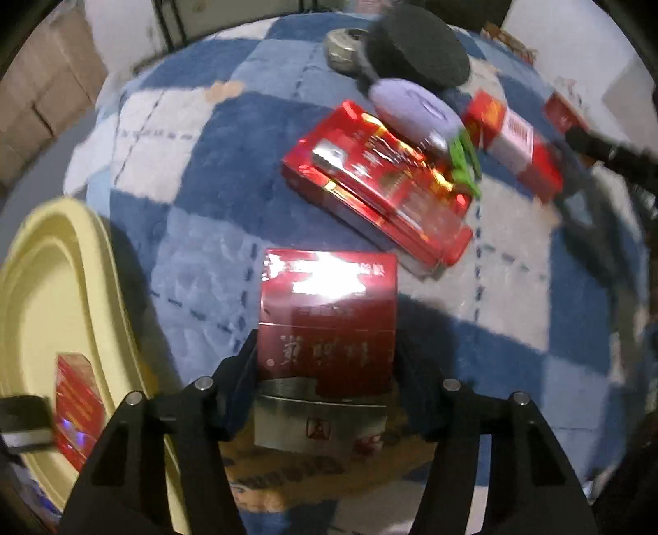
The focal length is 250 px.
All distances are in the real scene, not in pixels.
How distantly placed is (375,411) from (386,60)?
0.585ft

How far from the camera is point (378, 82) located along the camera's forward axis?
109 mm

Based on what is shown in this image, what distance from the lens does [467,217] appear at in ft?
0.44

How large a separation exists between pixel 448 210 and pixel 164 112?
218mm

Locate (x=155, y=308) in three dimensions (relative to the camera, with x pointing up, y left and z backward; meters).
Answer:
(-0.022, 0.093, -0.114)

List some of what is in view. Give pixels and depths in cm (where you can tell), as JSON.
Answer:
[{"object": "yellow tray", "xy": [61, 288]}, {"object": "glossy red carton", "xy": [378, 185], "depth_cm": 10.7}, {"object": "dark red box", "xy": [329, 321], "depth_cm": 9.2}, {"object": "blue-and-white checked blanket", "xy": [197, 172], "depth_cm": 13.3}]

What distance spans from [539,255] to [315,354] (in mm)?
167

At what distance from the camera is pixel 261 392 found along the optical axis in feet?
0.30

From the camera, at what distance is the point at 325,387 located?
90mm

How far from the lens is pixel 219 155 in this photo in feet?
0.45

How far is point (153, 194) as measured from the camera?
0.13 m

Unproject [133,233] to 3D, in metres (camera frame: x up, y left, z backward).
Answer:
(0.022, 0.119, -0.123)

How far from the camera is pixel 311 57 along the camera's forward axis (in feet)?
0.53

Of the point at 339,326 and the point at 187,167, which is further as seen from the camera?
the point at 187,167

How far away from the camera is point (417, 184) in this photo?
109 millimetres

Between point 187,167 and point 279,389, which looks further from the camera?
point 187,167

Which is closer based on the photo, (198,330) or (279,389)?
(279,389)

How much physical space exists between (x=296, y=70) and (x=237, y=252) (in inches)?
6.07
